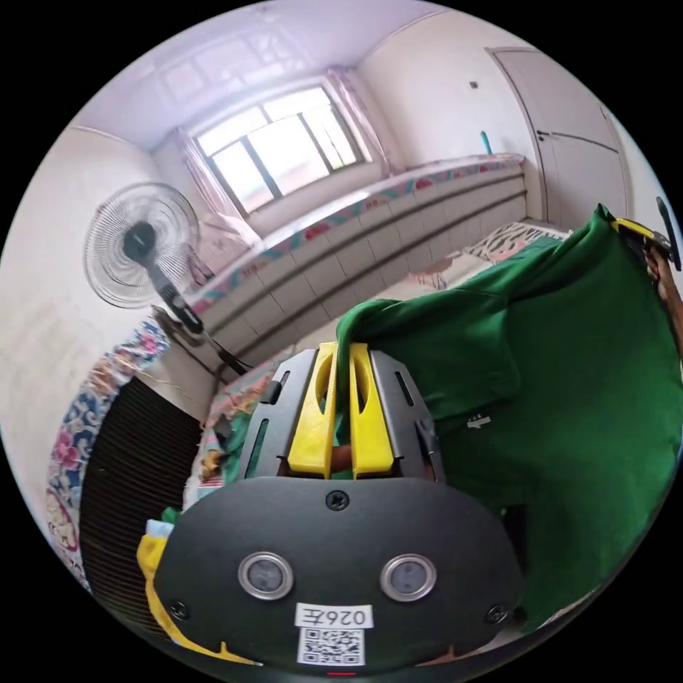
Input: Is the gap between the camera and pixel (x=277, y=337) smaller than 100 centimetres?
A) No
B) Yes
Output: A) No
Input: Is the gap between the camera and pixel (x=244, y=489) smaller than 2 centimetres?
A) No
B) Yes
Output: A) No
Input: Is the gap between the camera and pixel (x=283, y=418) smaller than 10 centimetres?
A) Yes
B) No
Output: A) Yes
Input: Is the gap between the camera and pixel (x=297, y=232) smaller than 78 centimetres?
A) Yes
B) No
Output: B) No
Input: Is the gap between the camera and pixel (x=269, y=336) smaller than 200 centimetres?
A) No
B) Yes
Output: B) Yes
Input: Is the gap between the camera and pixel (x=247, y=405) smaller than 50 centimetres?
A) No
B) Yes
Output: A) No
